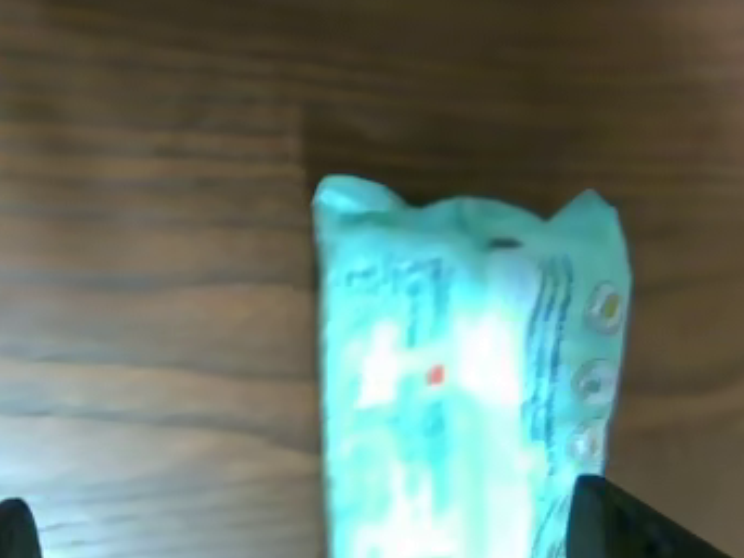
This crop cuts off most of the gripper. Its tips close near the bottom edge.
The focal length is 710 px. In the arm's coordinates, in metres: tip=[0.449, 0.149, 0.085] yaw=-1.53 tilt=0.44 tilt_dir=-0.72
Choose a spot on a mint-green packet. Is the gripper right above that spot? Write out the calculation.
Mint-green packet: pixel (473, 287)
Spot straight below the gripper: (177, 390)
Error right in the picture ~ 0.065 m
Error up in the picture ~ 0.028 m
Picture right, in the arm's axes = (cos(yaw), sin(yaw)) = (cos(-1.53), sin(-1.53)) = (0.041, -0.999)
Picture up, in the arm's axes = (-sin(yaw), cos(yaw)) = (0.999, 0.041)
Move = error right * picture right + error up * picture up = 0.065 * (0.041, -0.999) + 0.028 * (0.999, 0.041) = (0.031, -0.064) m
New position = tip + move = (0.449, 0.149) + (0.031, -0.064) = (0.480, 0.085) m
Distance to move = sqrt(0.031**2 + (-0.064)**2) = 0.071 m
Lined up (within 0.02 m)? 0.071 >= 0.02, so no
